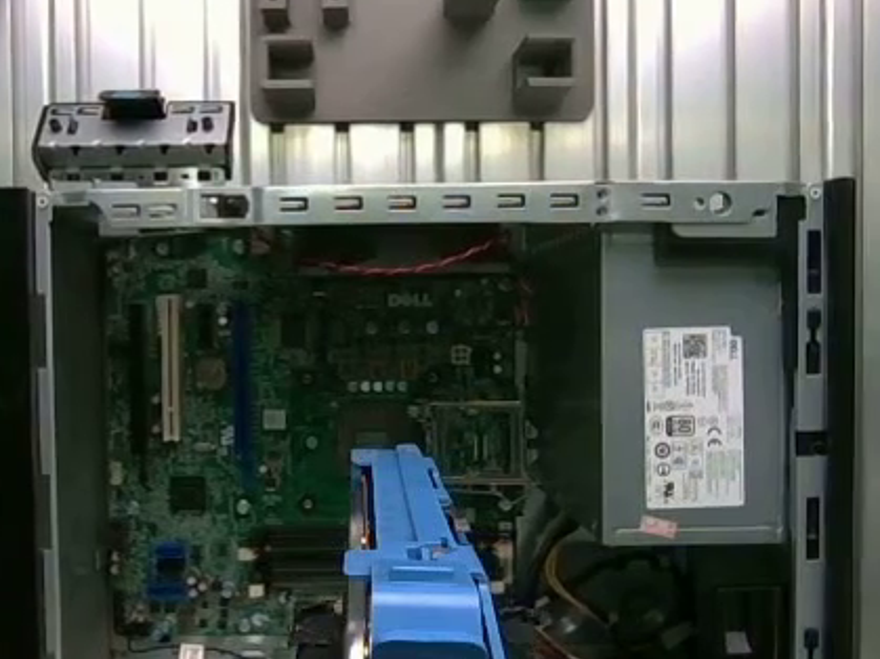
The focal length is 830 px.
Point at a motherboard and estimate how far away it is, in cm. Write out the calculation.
Pixel: (267, 355)
Endpoints: (108, 438), (526, 423)
Apparent size = √((526 − 108)² + (438 − 423)²) = 418 px
Actual size ≈ 24.7 cm
Distance from the camera = focal length × actual size / apparent size = 830 × 24.7 / 418 = 49.0 cm
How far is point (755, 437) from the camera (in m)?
0.353
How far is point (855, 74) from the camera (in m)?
0.509
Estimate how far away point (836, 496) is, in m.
0.342
